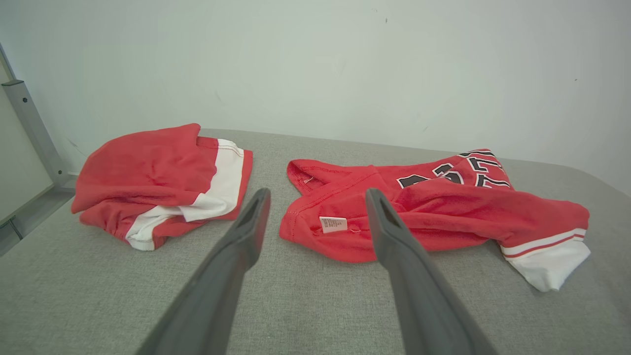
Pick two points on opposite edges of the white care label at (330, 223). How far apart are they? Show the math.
True span ≈ 2.4 cm
Opposite edges: (322, 225), (346, 221)
Apparent span = sqrt((346 - 322)^2 + (225 - 221)^2) = 24 px
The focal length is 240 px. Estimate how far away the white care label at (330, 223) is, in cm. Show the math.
Distance = focal length * true span / apparent span = 240 * 2.4 / 24 = 24.0 cm
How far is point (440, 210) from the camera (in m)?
0.255
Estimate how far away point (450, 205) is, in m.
0.253
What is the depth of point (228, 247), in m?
0.073
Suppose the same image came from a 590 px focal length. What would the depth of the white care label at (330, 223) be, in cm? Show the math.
Distance = focal length * true span / apparent span = 590 * 2.4 / 24 = 59.0 cm
